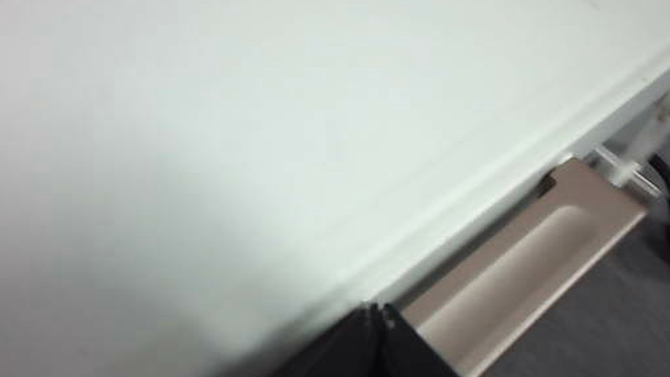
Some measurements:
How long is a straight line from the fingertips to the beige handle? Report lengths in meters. Roughly 0.048 m.
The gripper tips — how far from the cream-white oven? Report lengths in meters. Roughly 0.083 m.
